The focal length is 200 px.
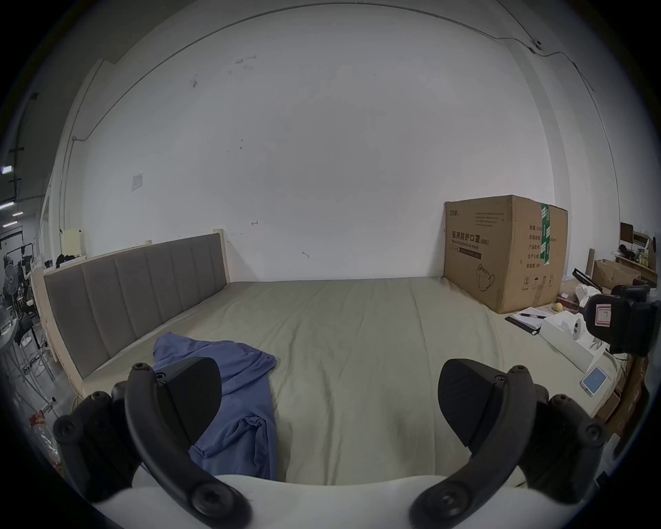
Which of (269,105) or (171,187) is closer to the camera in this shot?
(269,105)

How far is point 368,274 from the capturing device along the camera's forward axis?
4.064 ft

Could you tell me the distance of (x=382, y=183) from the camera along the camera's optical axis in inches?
43.65

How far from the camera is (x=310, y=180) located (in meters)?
1.13

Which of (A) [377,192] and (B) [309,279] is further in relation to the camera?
(B) [309,279]

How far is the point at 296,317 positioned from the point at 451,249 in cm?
100.0

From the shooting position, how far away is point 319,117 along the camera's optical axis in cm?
102.8

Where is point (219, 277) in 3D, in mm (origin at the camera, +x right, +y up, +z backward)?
(-733, -81, -1149)

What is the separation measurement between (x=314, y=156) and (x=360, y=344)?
3.538 ft

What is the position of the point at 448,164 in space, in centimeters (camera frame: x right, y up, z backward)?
(77.8, 67.3, -103.7)

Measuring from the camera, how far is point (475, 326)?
1.836 feet

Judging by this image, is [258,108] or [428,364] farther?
[258,108]

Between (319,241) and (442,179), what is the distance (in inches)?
35.79

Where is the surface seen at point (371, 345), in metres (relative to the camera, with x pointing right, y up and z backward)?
(0.122, -0.239, -0.544)

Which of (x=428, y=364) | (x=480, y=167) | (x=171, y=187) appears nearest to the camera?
(x=428, y=364)

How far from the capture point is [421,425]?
261 mm

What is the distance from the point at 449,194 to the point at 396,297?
2.642 ft

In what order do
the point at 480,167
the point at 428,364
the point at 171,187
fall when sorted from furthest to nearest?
the point at 171,187 → the point at 480,167 → the point at 428,364

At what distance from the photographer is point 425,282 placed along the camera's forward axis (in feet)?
3.54

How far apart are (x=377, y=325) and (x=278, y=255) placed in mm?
828

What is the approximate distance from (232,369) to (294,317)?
346 mm

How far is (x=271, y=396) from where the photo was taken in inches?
14.24

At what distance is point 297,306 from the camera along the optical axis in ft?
2.84
